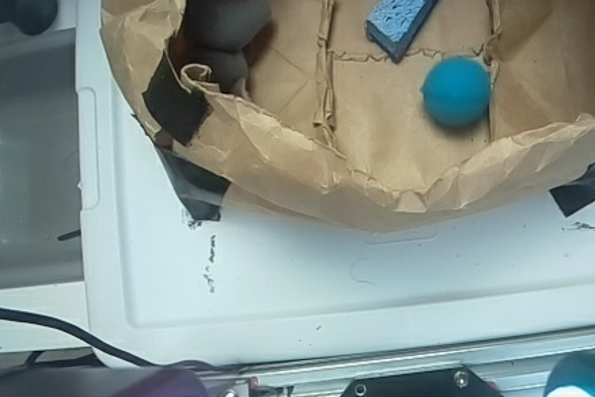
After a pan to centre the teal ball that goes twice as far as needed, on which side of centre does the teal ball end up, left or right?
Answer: left
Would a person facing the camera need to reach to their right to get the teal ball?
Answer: no
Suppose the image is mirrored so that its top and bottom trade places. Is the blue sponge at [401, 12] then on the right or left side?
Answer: right
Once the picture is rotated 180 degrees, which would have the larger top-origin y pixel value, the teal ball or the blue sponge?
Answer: the blue sponge
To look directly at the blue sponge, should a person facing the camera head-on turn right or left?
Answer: left
